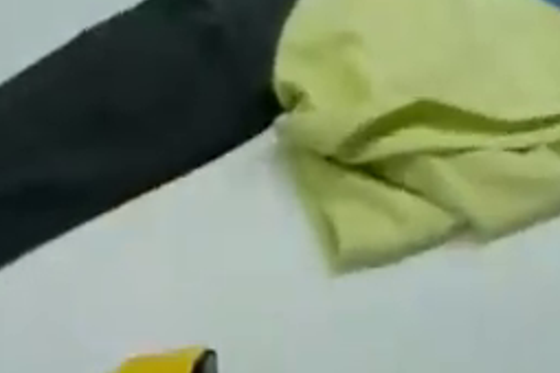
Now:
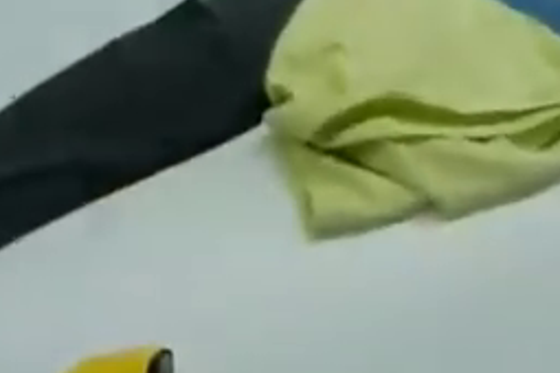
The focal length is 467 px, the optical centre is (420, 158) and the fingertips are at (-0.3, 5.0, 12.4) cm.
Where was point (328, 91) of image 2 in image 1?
[345, 92]
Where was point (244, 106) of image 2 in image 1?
[248, 108]
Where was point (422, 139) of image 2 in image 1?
[459, 151]
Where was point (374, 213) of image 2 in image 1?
[404, 239]
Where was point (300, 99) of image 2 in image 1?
[316, 104]
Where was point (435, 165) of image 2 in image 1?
[473, 181]
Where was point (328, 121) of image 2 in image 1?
[354, 132]
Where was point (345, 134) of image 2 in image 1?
[374, 148]
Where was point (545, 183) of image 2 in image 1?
out of view
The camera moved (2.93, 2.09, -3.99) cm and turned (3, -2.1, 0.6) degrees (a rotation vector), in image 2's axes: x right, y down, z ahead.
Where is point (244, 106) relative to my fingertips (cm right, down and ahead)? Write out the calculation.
Match in image 1: (248, 108)
Lens distortion: small
With the camera's turn undone = (248, 108) rotated by (-3, 2.1, -0.6) degrees = (267, 135)
Shift in y = 135 - 106 = 29 px
Pixels from centre = 135 - 158 = -23 px
Depth = (focal length · move down - pixels from centre · move ahead) / shift = (467 · 2.09 - (-23) · (-3.99)) / 29 = (976.03 - 91.77) / 29 = 884.26 / 29 = 30.5 cm
Right of the camera ≈ -12.1 cm
Down from the camera ≈ -3.6 cm
From the fingertips = (right, down, depth) - fingertips = (-12.1, -3.6, 30.5) - (-0.3, 5.0, 12.4) = (-11.8, -8.6, 18.1) cm
Between the fingers? no
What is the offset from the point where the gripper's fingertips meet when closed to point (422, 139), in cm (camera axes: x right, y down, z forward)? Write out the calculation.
Match in image 1: (459, 151)
Lens distortion: small
With the camera's turn undone = (459, 151) rotated by (-3, 2.1, -0.6) degrees = (476, 175)
Shift in x = 476 - 422 = 54 px
Pixels from centre = 476 - 420 = 56 px
Depth = (focal length · move right - pixels from centre · move ahead) / shift = (467 · 2.93 - 56 · (-3.99)) / 54 = (1368.31 - (-223.44)) / 54 = 1591.75 / 54 = 29.5 cm
Right of the camera = (x - centre x) · depth / focal length = (422 - 420) · 29.5 / 467 = 0.1 cm
Down from the camera = (y - centre y) · depth / focal length = (139 - 158) · 29.5 / 467 = -1.2 cm
From the fingertips = (right, down, depth) - fingertips = (0.1, -1.2, 29.5) - (-0.3, 5.0, 12.4) = (0.4, -6.2, 17.1) cm
Between the fingers? no
